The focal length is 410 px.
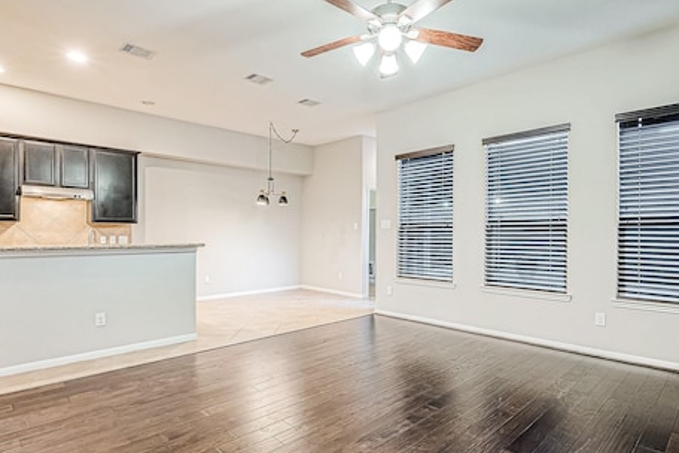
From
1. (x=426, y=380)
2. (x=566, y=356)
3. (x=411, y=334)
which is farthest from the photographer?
(x=411, y=334)

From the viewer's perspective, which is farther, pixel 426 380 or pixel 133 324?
pixel 133 324

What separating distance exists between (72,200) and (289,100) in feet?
11.4

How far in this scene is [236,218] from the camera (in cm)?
803

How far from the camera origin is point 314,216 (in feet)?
29.0

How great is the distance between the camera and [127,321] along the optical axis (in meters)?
4.22

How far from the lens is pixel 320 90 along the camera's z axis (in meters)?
5.32

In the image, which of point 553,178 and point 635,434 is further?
point 553,178

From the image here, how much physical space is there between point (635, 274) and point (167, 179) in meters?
6.69

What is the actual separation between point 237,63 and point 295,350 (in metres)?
3.17

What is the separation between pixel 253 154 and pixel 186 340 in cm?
410

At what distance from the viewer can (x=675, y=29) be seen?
12.3 ft

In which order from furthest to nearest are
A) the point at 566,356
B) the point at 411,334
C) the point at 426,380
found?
the point at 411,334, the point at 566,356, the point at 426,380

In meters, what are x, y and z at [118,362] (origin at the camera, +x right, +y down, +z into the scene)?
(-2.11, 1.30, 3.89)

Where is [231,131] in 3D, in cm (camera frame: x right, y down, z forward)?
(-198, -173, 745)

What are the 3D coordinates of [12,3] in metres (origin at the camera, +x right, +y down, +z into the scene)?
(-2.67, -1.82, 3.29)

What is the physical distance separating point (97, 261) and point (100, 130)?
2.86m

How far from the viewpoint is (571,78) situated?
438cm

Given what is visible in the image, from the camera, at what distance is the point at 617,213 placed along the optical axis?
409 cm

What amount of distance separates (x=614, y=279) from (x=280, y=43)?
159 inches

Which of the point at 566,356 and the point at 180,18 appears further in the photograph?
the point at 566,356

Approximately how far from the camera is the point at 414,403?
10.0 feet

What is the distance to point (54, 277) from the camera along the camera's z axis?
3766 millimetres
